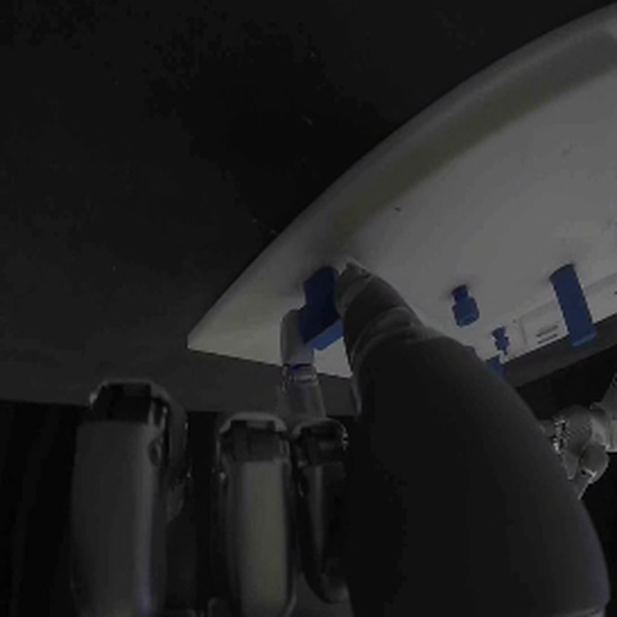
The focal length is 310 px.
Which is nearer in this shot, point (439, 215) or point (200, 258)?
point (439, 215)

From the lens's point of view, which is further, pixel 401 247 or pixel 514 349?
pixel 514 349

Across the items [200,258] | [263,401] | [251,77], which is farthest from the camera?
[263,401]

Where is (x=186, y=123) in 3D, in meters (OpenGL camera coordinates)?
(-0.039, 0.047, -0.087)

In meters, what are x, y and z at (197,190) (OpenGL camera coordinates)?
(-0.041, 0.035, -0.108)

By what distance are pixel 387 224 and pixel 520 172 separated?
4.9cm

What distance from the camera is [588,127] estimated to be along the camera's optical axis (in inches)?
2.63

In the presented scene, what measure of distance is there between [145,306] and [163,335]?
0.099ft

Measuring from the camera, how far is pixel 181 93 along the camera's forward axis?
0.08 metres

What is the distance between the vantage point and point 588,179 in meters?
0.09

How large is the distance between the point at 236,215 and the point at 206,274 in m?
0.04

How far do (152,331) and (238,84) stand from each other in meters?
0.13

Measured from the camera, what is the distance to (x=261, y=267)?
0.448 feet

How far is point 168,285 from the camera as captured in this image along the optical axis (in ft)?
0.47

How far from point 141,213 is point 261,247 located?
2.06 inches

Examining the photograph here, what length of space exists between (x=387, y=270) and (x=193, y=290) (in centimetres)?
9.5

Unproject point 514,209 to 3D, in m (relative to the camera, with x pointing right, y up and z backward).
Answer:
(0.078, 0.035, -0.100)

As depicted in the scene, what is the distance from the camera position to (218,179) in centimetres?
10.6

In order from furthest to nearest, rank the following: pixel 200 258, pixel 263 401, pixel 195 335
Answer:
pixel 263 401 → pixel 195 335 → pixel 200 258

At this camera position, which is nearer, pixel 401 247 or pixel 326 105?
pixel 326 105

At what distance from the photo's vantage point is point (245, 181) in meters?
0.11

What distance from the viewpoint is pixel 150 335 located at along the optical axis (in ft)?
0.57

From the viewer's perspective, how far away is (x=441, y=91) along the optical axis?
0.282 feet
